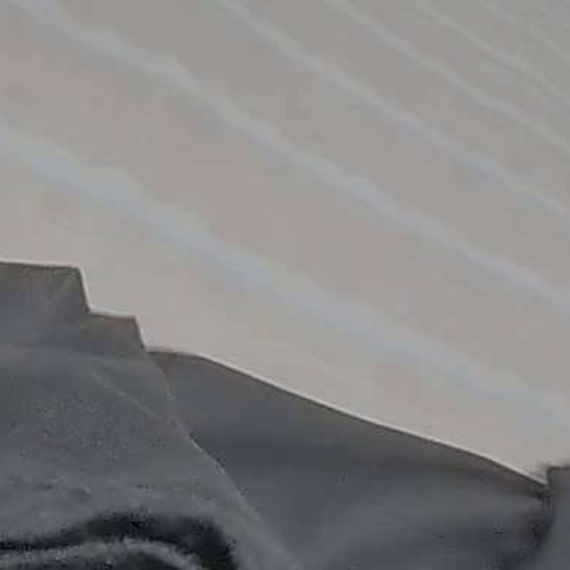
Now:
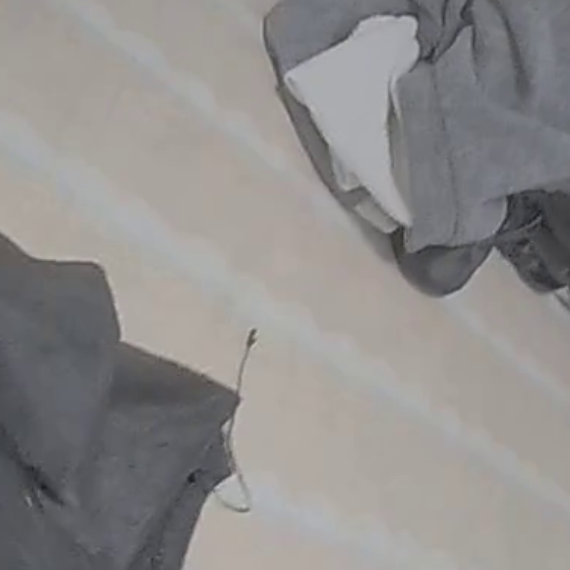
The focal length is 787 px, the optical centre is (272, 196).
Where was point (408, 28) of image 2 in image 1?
out of view
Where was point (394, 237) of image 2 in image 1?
out of view
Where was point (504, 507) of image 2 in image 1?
out of view
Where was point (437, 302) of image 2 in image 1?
out of view
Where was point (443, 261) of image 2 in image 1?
out of view
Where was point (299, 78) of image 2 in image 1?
out of view
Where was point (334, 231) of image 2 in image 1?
out of view
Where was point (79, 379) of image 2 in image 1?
out of view
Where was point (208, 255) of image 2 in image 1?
out of view
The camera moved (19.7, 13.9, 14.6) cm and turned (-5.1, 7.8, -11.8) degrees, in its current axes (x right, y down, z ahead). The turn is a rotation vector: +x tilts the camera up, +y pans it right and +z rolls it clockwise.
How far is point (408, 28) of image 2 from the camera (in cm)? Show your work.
Same point in image 1: out of view, so can't triangulate
Estimated depth ≈ 42.7 cm
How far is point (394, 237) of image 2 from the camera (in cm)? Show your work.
Same point in image 1: out of view, so can't triangulate
Estimated depth ≈ 41.6 cm
